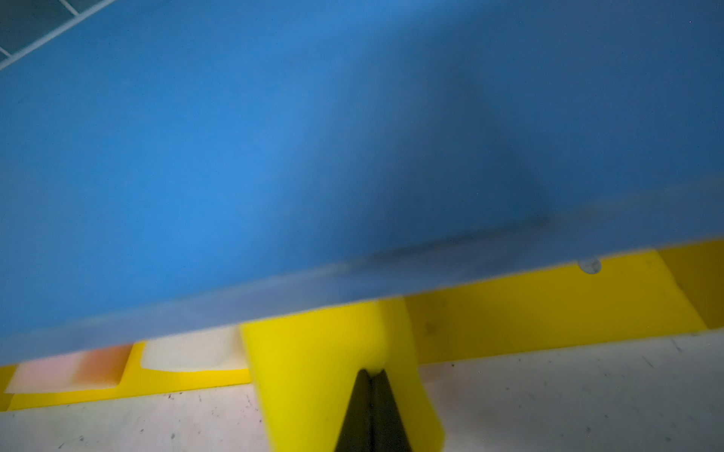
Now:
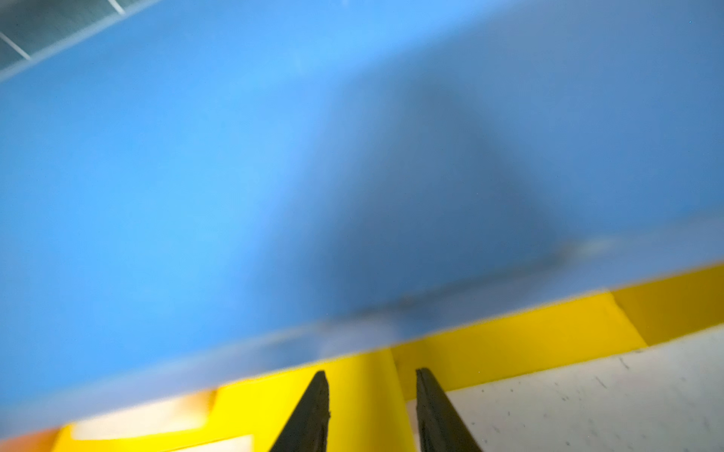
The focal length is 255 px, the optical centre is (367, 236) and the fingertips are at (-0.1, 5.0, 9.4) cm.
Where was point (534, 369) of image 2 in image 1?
[576, 343]
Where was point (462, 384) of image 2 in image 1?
[498, 352]
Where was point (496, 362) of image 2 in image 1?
[537, 332]
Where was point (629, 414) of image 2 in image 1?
[677, 395]
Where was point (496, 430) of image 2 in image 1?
[531, 397]
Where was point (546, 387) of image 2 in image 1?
[587, 361]
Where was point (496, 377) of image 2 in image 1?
[535, 348]
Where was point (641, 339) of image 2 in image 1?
[701, 322]
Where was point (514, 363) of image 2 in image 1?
[556, 335]
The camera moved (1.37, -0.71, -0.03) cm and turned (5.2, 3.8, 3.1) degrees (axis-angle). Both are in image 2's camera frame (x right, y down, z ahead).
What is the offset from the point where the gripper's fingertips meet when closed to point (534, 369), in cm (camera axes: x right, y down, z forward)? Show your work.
Same point in image 1: (576, 343)
Lens distortion: small
With the camera's turn undone = (576, 343) rotated by (-5.2, -3.8, -3.1) degrees = (563, 354)
Disparity in x = 563 - 534 = 29 px
Pixels from centre = 563 - 367 = 196 px
Depth = (focal length * move right - pixels from centre * move ahead) / disparity = (255 * 1.37 - 196 * (-0.03)) / 29 = (349.35 - (-5.88)) / 29 = 355.23 / 29 = 12.2 cm
Right of the camera ≈ 8.0 cm
Down from the camera ≈ 5.9 cm
Offset = (right, down, depth) - fingertips = (8.0, 5.9, 12.2) - (-0.1, 5.0, 9.4) = (8.1, 0.9, 2.8) cm
Between the fingers? no
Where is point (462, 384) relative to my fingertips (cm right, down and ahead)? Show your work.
Same point in image 1: (498, 352)
Lens distortion: small
With the camera's turn undone = (498, 352) rotated by (-5.2, -3.8, -3.1) degrees = (489, 370)
Disparity in x = 489 - 462 = 27 px
Pixels from centre = 489 - 367 = 122 px
Depth = (focal length * move right - pixels from centre * move ahead) / disparity = (255 * 1.37 - 122 * (-0.03)) / 27 = (349.35 - (-3.66)) / 27 = 353.01 / 27 = 13.1 cm
Right of the camera ≈ 4.8 cm
Down from the camera ≈ 7.1 cm
Offset = (right, down, depth) - fingertips = (4.8, 7.1, 13.1) - (-0.1, 5.0, 9.4) = (4.9, 2.1, 3.7) cm
Between the fingers? no
